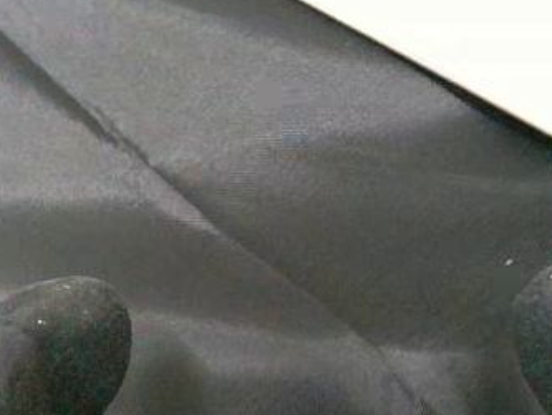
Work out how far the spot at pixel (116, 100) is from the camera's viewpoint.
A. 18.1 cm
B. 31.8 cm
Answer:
A
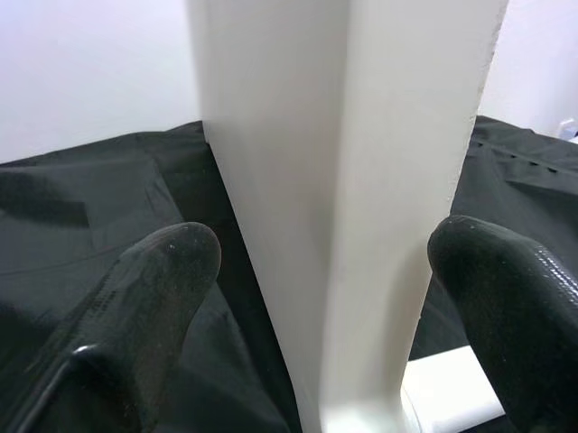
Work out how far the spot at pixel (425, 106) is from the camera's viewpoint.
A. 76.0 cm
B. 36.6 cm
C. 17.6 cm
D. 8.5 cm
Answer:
D
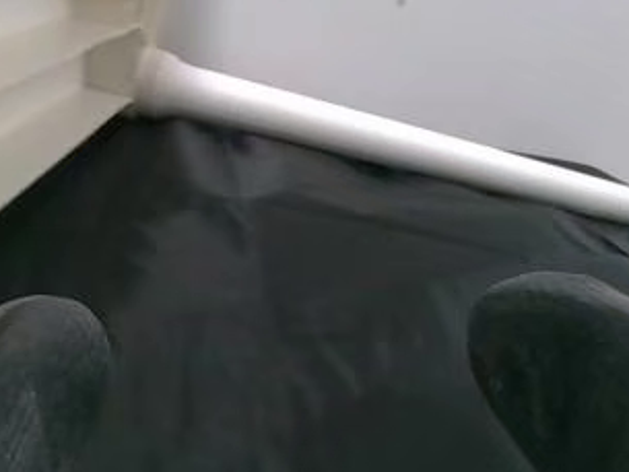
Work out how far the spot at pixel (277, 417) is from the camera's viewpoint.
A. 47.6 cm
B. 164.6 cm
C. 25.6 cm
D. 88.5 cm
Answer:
C
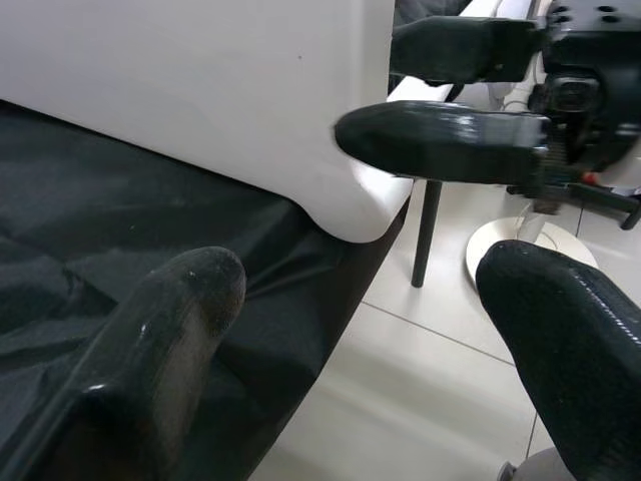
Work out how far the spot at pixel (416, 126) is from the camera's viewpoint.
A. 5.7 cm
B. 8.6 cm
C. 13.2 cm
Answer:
C
